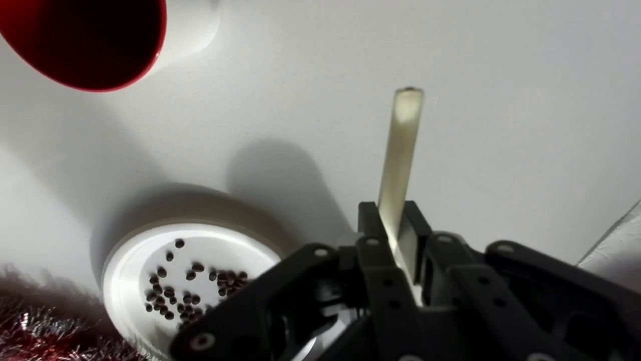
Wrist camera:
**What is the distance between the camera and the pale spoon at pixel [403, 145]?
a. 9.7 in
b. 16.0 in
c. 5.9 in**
c.

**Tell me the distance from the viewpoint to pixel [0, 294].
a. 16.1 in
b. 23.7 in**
a.

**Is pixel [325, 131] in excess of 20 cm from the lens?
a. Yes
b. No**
a.

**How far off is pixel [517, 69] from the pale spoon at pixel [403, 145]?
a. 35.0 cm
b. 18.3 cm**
b.

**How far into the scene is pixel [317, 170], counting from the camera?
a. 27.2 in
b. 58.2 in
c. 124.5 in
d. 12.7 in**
d.

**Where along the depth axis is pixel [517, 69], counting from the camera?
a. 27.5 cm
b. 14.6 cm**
a.

